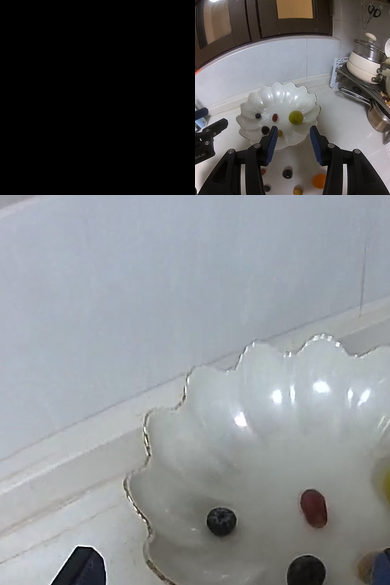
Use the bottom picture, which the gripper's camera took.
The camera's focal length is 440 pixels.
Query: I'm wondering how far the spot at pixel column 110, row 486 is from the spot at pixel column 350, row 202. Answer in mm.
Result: Approximately 343 mm.
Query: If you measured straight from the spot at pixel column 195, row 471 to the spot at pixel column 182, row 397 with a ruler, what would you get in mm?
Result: Approximately 61 mm.
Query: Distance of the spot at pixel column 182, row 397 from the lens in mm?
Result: Approximately 358 mm.
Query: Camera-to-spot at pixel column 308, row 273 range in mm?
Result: Approximately 389 mm.
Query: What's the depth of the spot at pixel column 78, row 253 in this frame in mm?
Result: Approximately 282 mm.
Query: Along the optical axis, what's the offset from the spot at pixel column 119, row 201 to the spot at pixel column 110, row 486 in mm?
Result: Approximately 104 mm.
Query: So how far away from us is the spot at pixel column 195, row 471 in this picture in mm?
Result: Approximately 344 mm.
